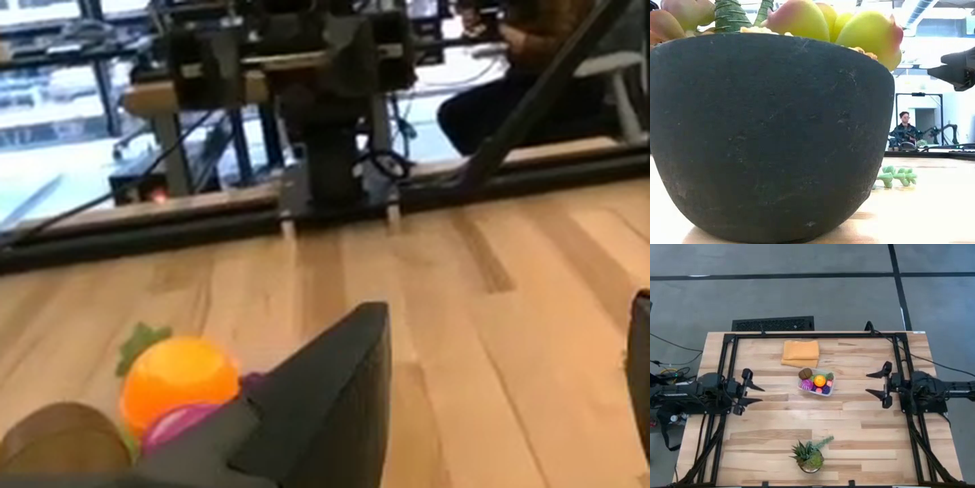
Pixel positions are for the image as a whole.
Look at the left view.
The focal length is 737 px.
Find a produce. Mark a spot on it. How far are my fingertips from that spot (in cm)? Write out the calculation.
Where the fingertips would meet: at (504, 332), depth ≈ 11.0 cm
Produce: at (168, 387), depth ≈ 32.4 cm
Ahead = object depth - fingertip depth = 32.4 - 11.0 = 21.4 cm
Right of the fingertips ≈ -12.8 cm
Down from the fingertips ≈ 6.2 cm
Distance = sqrt(ahead^2 + right^2 + down^2) = sqrt(21.4^2 + (-12.8)^2 + 6.2^2) = 25.7 cm
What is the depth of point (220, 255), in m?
0.715
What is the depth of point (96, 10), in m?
3.914
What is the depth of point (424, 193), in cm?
77.1
